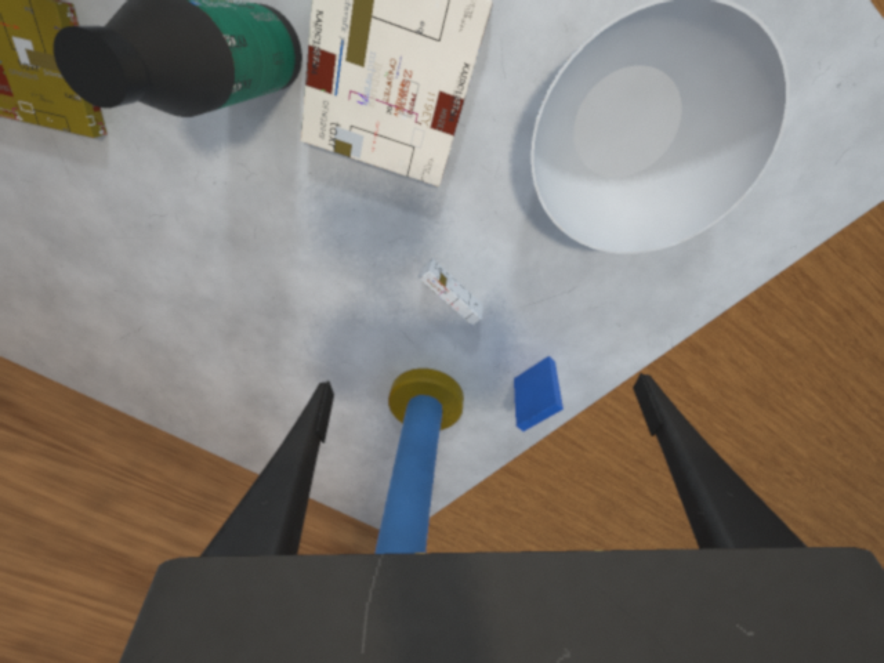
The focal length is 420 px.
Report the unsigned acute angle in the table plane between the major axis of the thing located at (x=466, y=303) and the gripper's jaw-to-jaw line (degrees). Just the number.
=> 46
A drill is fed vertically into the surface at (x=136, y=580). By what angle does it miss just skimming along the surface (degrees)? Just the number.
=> 0
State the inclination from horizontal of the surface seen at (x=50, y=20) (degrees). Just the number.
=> 1
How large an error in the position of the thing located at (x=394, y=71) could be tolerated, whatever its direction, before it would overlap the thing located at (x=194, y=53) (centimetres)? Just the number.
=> 1.0
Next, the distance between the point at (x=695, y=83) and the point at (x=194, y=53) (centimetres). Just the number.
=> 31.1
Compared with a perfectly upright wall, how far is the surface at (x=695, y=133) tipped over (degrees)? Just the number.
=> 40
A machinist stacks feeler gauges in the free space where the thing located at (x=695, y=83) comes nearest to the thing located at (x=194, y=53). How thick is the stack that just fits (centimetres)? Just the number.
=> 17.5
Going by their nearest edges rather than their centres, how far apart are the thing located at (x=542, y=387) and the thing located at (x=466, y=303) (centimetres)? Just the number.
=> 9.6
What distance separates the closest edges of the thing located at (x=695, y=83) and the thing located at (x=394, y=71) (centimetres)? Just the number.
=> 5.9
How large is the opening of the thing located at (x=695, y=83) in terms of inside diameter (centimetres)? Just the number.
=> 14.6
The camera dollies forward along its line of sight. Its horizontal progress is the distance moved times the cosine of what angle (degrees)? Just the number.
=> 53
